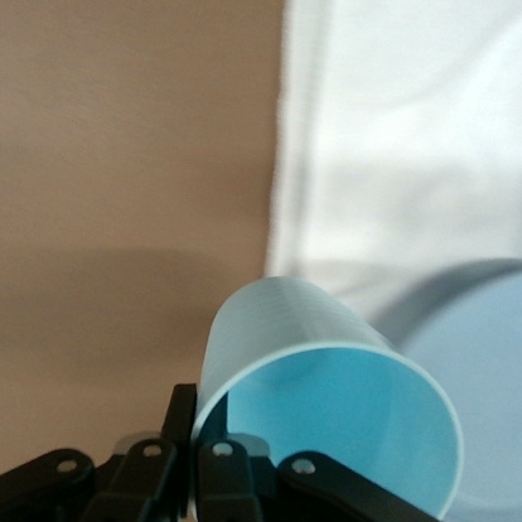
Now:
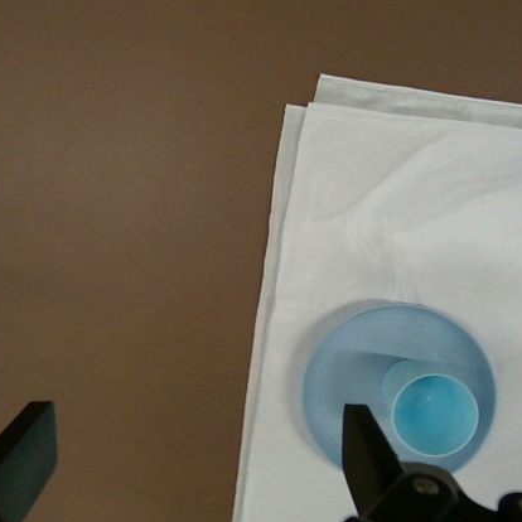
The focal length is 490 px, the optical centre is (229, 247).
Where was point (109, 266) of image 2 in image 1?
out of view
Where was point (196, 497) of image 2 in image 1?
out of view
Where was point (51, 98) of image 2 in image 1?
out of view
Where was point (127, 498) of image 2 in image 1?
out of view
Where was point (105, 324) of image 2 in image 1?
out of view
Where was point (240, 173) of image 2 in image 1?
[215, 15]
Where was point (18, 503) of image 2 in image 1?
on the gripper
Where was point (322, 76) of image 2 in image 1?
out of view
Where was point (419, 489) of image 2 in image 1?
on the gripper
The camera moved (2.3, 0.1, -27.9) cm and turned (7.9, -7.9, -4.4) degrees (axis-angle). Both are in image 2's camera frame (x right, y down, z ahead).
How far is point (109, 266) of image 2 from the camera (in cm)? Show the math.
Same point in image 1: out of view, so can't triangulate
Depth ≈ 55.3 cm
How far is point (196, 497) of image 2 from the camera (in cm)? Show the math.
Same point in image 1: out of view, so can't triangulate
Depth ≈ 55.6 cm
